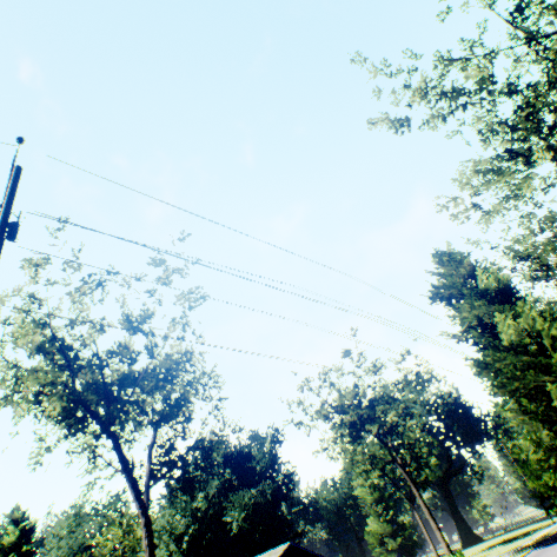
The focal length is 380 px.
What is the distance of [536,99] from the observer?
1667 centimetres

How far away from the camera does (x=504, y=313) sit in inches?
823

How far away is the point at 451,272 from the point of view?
78.2 feet

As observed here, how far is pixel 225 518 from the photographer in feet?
179

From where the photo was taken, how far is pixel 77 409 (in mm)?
23499

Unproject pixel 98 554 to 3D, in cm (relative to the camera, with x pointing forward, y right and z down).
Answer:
(7808, -3612, 5398)

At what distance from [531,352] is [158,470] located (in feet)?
75.2

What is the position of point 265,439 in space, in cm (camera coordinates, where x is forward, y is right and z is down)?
(6061, -233, 2440)

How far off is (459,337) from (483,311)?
2075 mm

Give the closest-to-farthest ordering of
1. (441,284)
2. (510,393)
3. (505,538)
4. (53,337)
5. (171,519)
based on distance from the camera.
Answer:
(510,393) < (53,337) < (441,284) < (171,519) < (505,538)

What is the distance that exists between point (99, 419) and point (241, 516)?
36.6 m

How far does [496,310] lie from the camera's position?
21.2 m

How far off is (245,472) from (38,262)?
165ft

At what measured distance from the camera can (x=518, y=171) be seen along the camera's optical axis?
2155cm

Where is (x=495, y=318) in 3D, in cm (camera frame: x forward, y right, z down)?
(2018, 1095, 189)

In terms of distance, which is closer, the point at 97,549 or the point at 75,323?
the point at 75,323

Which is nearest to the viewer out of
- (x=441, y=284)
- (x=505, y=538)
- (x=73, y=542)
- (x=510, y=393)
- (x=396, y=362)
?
(x=510, y=393)

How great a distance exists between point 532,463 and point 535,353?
523 cm

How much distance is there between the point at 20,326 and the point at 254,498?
4217cm

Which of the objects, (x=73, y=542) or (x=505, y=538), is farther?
(x=73, y=542)

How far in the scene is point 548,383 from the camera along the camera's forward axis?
18.2 m

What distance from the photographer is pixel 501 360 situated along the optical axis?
1996cm
